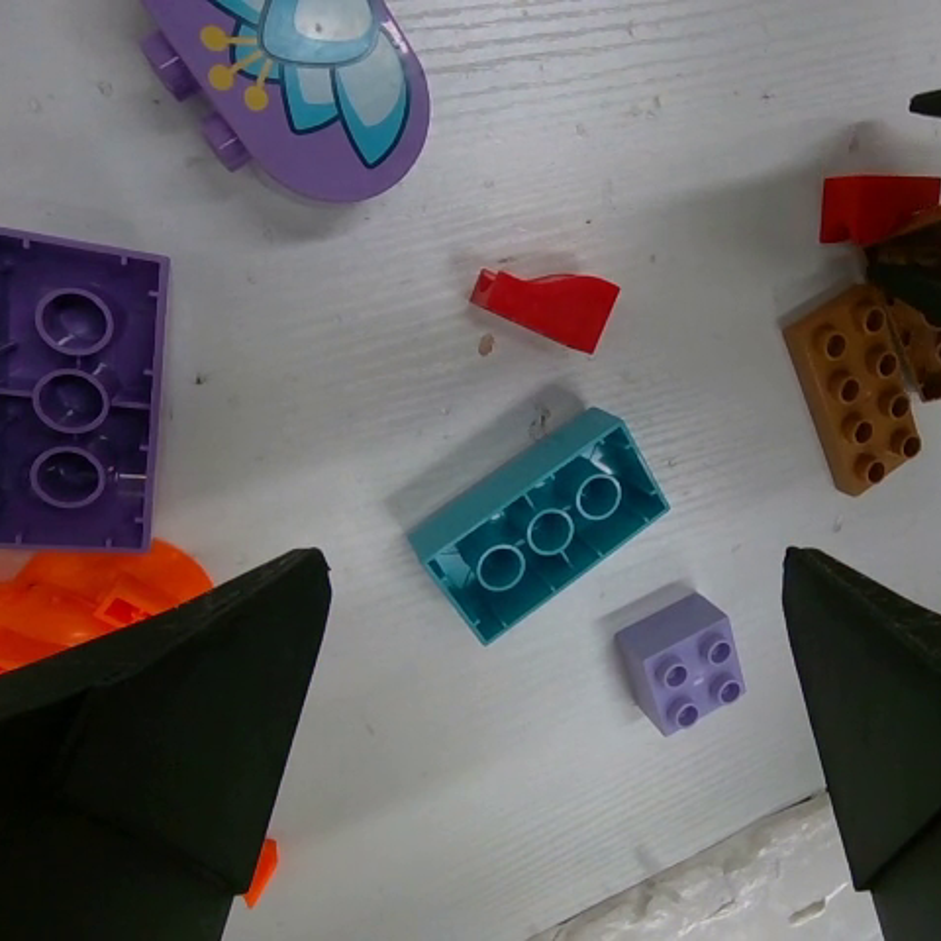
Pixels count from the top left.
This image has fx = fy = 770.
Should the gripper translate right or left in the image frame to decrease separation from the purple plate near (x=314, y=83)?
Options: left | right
left
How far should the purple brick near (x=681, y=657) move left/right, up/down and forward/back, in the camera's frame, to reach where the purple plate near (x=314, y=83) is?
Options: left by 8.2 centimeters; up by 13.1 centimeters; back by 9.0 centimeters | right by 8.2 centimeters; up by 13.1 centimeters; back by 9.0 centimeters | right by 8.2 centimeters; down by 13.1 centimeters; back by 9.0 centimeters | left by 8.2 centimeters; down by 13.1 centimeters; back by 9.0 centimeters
left by 8.2 centimeters; up by 13.1 centimeters; back by 9.0 centimeters
